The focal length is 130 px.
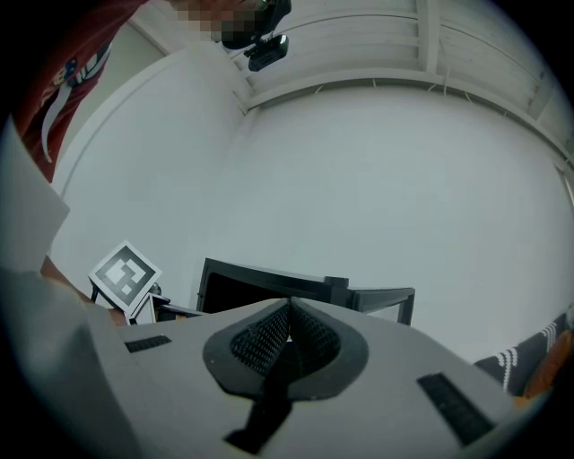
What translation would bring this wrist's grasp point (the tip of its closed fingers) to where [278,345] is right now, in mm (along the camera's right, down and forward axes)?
(0, 35, -24)

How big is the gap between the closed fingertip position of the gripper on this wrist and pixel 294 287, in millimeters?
146

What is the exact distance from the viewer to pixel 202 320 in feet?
0.206

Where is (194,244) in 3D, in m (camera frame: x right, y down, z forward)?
(-0.735, 0.126, 0.929)

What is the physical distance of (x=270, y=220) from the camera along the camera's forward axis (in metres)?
0.826

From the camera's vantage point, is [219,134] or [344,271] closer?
[344,271]

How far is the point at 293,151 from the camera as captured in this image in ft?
3.135

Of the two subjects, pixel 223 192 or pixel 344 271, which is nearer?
pixel 344 271

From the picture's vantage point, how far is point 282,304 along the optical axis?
0.317 feet

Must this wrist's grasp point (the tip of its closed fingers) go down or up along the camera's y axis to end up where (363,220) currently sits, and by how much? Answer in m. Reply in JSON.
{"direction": "up", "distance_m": 0.094}

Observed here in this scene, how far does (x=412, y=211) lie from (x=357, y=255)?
14.77 inches

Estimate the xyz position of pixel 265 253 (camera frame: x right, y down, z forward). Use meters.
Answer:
(-0.129, 0.144, 0.763)

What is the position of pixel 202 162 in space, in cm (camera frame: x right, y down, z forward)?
(-75.7, -57.6, 100.5)

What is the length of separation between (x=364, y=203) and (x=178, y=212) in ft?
4.020

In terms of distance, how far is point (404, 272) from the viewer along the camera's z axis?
0.483m

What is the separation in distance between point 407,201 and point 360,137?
56.6cm

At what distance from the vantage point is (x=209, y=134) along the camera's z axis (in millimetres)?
1042

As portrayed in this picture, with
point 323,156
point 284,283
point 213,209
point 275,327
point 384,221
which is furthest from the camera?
point 213,209

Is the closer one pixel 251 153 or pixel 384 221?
pixel 384 221

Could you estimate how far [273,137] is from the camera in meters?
1.113

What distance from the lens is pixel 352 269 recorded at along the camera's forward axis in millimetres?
579

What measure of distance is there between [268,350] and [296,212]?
732mm

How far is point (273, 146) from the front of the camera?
105.8 cm

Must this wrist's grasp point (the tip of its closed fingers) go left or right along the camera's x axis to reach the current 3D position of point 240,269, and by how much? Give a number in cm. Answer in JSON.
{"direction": "left", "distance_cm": 10.7}

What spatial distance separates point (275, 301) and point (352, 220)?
653 mm

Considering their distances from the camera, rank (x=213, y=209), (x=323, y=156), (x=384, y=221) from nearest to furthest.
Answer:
1. (x=384, y=221)
2. (x=323, y=156)
3. (x=213, y=209)

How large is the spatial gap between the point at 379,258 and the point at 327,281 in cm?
49.5
